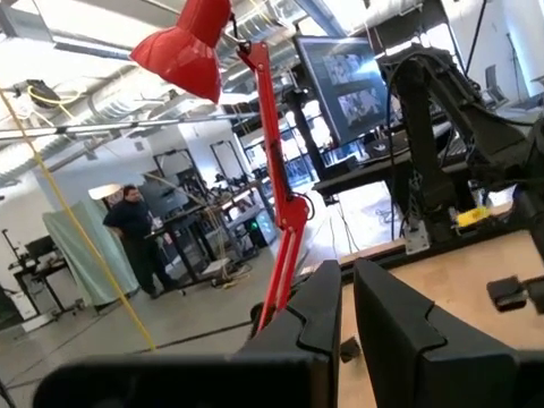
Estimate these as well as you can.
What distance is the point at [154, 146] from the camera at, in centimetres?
About 554.8 centimetres from the camera.
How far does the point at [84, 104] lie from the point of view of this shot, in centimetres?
Roughly 478.6 centimetres from the viewpoint.
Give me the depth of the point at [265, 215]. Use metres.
5.259 metres from the camera.
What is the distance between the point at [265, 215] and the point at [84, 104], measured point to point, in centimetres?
About 268.1 centimetres, straight-line.
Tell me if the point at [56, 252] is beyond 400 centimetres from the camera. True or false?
True.
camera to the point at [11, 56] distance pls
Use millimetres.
That's 3560 millimetres.
